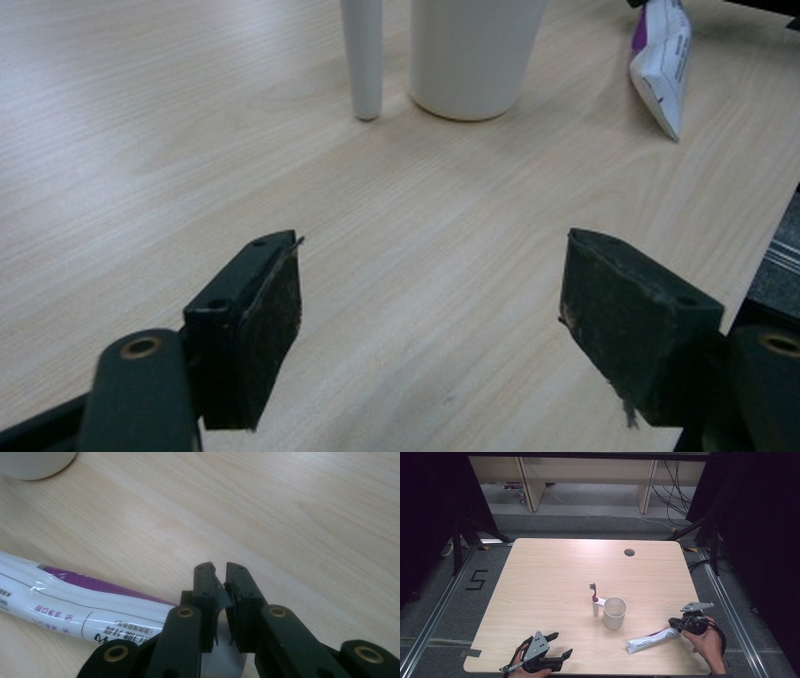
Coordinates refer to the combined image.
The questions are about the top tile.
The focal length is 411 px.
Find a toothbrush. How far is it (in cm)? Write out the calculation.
Pixel: (363, 57)
Edge pixels: (348, 61), (381, 61)
Size in pixels = 381 − 348 = 33 px
True size ≈ 1.8 cm
Depth = focal length × true size / size in pixels = 411 × 1.8 / 33 = 22.4 cm
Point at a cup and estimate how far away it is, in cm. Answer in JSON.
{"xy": [472, 51], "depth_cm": 21.2}
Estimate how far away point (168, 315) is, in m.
0.151
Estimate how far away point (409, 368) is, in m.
0.141
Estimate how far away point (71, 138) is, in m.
0.222
